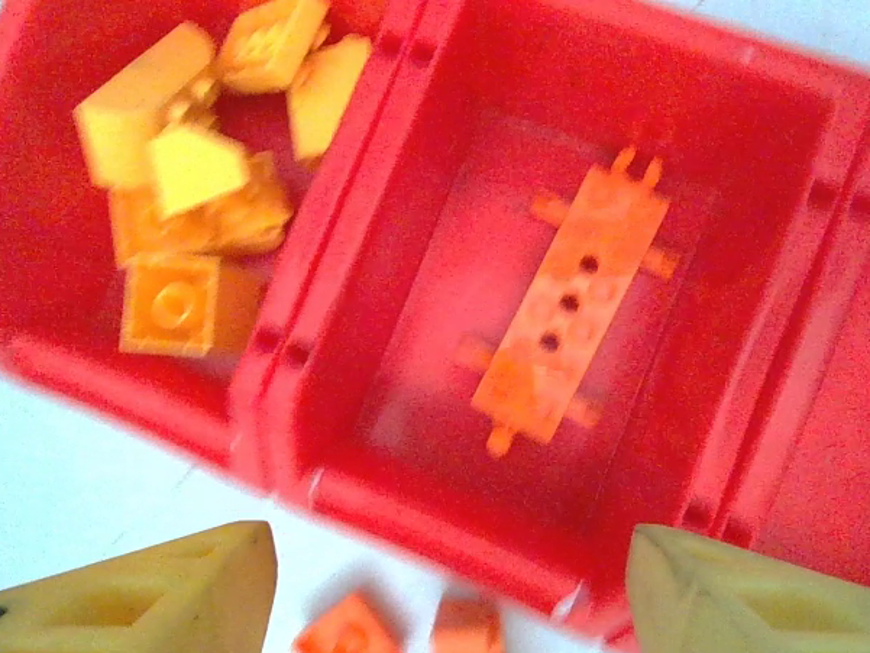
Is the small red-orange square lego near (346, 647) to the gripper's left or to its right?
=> Left.
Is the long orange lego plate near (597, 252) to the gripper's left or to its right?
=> Right.
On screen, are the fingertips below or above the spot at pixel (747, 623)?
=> Above.
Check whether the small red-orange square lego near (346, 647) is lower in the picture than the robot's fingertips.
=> Yes.
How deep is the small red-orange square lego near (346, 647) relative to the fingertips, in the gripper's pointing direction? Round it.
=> About 7 cm.
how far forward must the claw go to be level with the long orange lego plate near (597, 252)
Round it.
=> About 13 cm.
